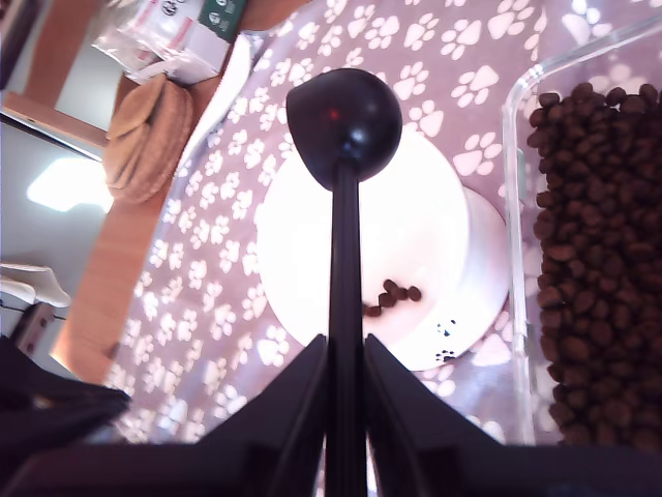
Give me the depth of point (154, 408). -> 18.2 in
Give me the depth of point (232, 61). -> 22.2 in
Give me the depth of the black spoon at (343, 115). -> 6.6 in
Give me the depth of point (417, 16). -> 15.2 in
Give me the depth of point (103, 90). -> 32.7 in
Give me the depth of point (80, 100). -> 31.7 in
